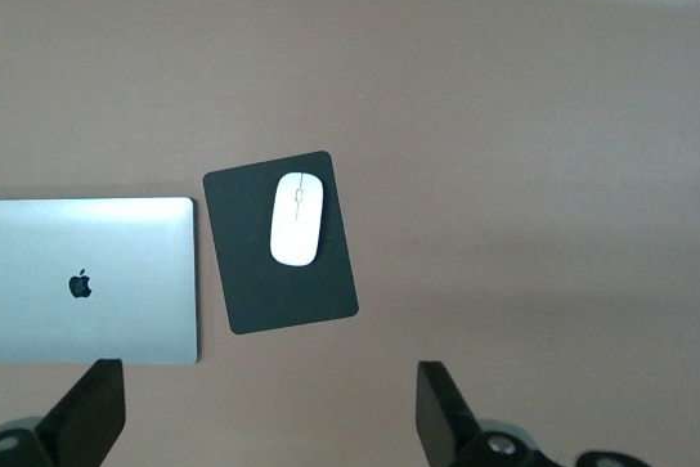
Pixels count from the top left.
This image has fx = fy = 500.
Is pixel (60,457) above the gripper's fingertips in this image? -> No.
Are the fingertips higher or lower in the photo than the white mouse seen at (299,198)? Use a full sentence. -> In the photo, the fingertips appear lower than the white mouse seen at (299,198).
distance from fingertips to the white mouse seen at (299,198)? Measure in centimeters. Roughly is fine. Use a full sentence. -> Distance from the claw tips to the white mouse seen at (299,198) is estimated at 44 centimeters.
